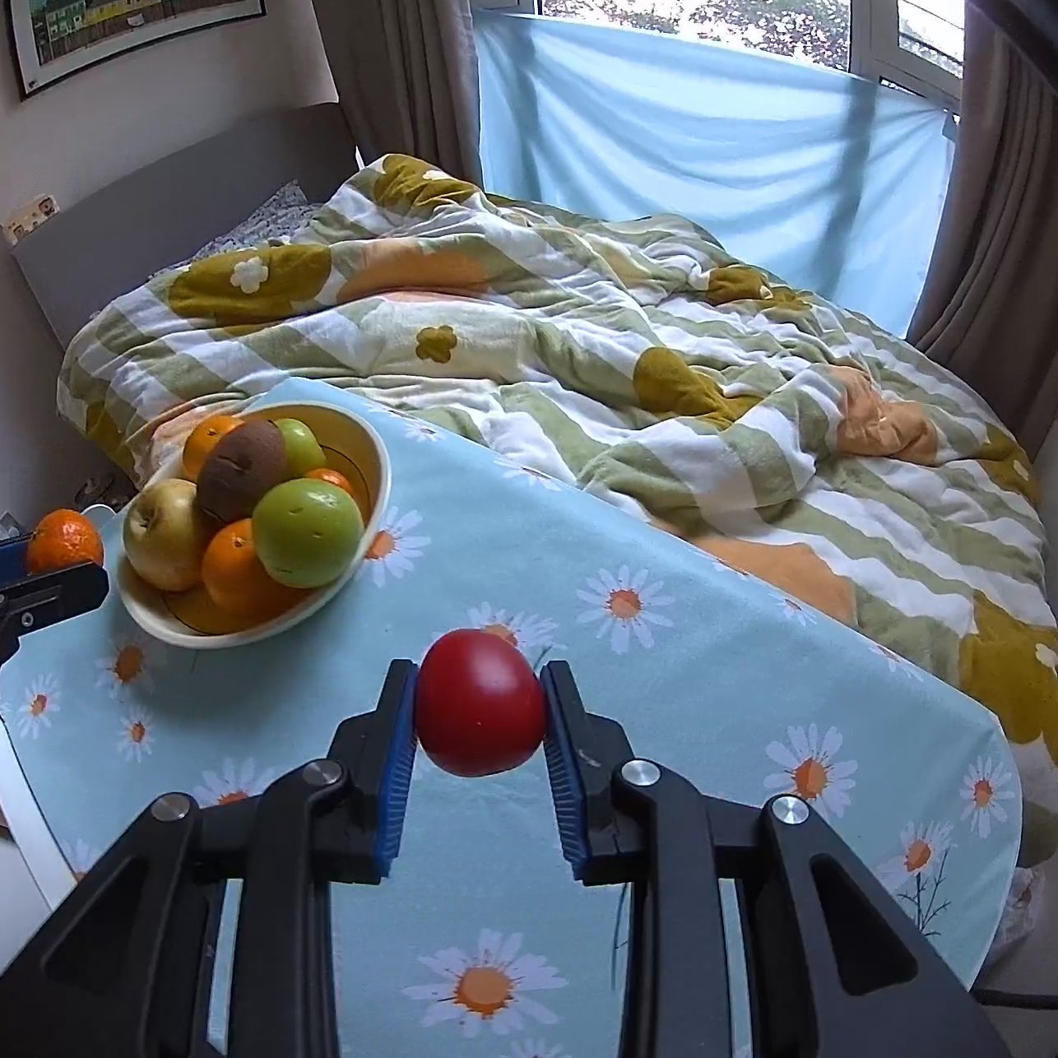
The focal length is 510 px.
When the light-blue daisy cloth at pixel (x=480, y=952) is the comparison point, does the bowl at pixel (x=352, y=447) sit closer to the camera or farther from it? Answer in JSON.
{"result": "farther"}
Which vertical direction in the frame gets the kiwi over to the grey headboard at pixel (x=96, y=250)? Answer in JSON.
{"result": "up"}
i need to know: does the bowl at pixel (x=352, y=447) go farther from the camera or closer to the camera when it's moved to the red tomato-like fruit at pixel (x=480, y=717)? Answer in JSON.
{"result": "closer"}
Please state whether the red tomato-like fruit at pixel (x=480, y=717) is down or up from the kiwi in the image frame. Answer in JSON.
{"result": "down"}
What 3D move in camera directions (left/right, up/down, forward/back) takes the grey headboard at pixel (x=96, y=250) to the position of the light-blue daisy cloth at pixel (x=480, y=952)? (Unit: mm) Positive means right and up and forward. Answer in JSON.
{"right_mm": 912, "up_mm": -904, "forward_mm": -618}
